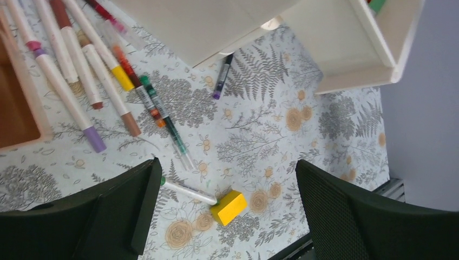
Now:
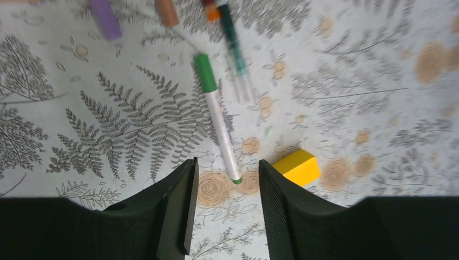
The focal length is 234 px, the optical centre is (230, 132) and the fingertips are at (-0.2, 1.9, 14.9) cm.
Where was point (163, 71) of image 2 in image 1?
[135, 163]
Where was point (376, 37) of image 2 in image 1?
[259, 112]
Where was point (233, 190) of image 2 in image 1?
[194, 231]
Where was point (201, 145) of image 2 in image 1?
[167, 204]
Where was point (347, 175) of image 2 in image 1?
[266, 199]
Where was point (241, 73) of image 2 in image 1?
[184, 153]
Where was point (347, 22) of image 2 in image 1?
[240, 108]
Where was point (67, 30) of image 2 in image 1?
[69, 152]
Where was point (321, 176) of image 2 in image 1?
[249, 204]
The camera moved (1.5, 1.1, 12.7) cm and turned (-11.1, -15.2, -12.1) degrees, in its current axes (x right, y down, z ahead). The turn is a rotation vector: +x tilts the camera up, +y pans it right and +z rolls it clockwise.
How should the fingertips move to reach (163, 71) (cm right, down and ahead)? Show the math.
Match in image 1: (135, 163)
Lens distortion: small
Without the rotation = (135, 163) rotated by (11.1, 15.2, 12.1) degrees = (202, 104)
Parallax in x = 202 − 163 = 39 px
Pixels from centre = 202 − 230 = -28 px
Depth = (focal length × move right − pixels from centre × move ahead) / parallax = (234 × 1.5 − (-28) × 12.7) / 39 = (351 − (-355.6)) / 39 = 706.6 / 39 = 18.1 cm
Right of the camera = (x − centre x) × depth / focal length = (163 − 230) × 18.1 / 234 = -5.2 cm
Down from the camera = (y − centre y) × depth / focal length = (71 − 132) × 18.1 / 234 = -4.7 cm
From the fingertips = (right, down, depth) − fingertips = (-5.2, -4.7, 18.1) − (-0.2, 1.9, 14.9) = (-5.0, -6.6, 3.2) cm
Between the fingers? no
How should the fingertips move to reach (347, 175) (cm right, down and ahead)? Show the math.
Match in image 1: (266, 199)
Lens distortion: small, but the parallax is too slight for a reliable depth
Estimated depth ≈ 27.7 cm
Right of the camera ≈ 14.0 cm
Down from the camera ≈ 5.1 cm
From the fingertips = (right, down, depth) − fingertips = (14.0, 5.1, 27.7) − (-0.2, 1.9, 14.9) = (14.2, 3.2, 12.8) cm
Between the fingers? no
